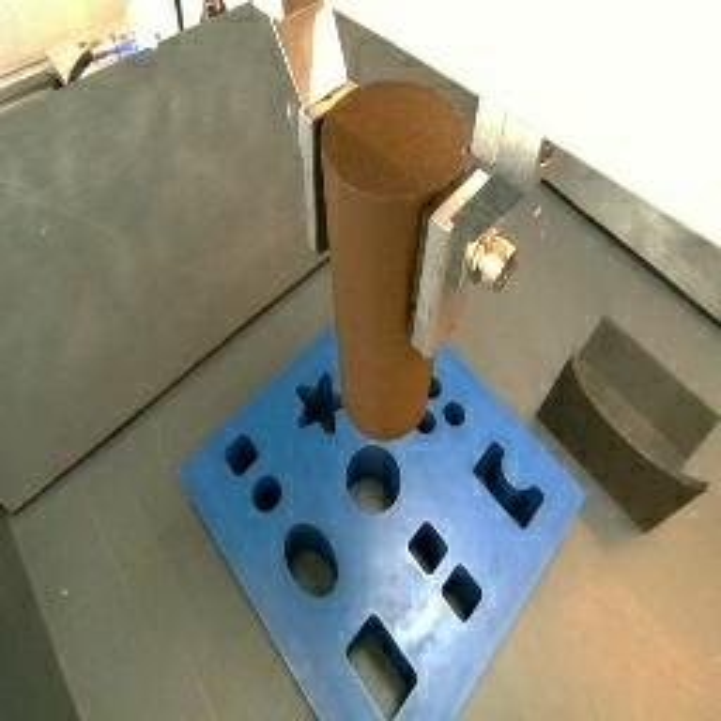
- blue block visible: Yes.
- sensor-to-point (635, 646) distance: 35.0 centimeters.
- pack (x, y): Pack not found.
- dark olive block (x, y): (626, 415)
